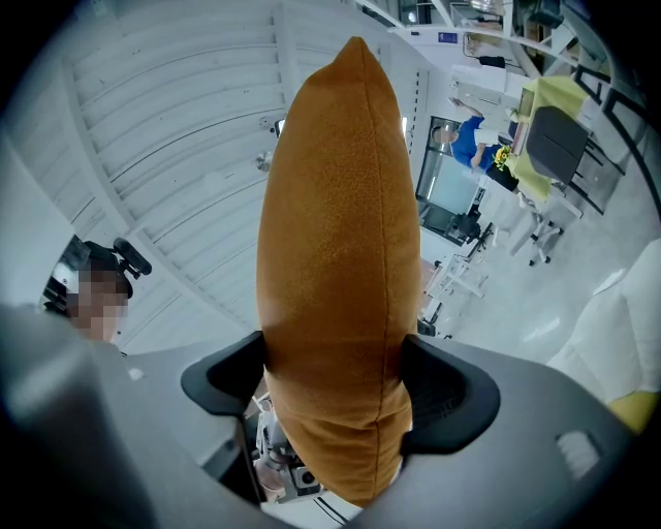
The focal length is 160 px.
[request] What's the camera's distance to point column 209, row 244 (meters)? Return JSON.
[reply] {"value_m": 1.51}
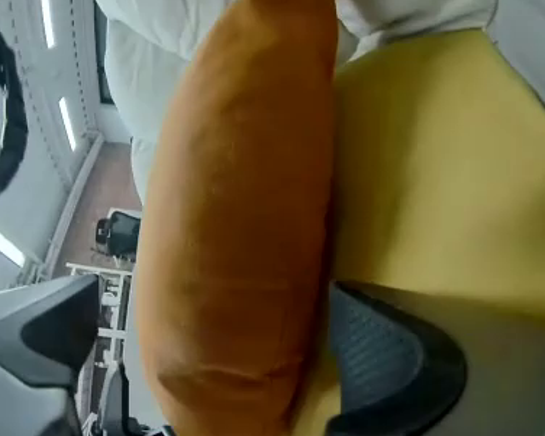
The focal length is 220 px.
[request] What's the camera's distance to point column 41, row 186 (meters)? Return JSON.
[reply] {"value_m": 2.47}
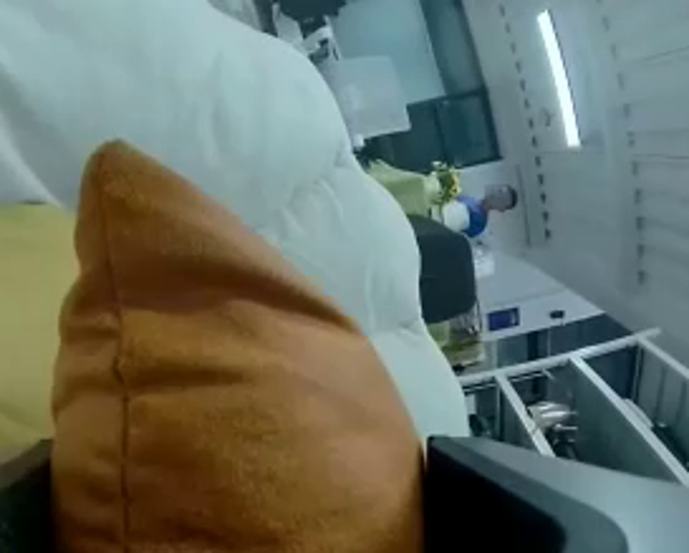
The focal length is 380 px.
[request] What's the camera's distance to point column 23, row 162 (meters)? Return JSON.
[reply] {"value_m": 0.16}
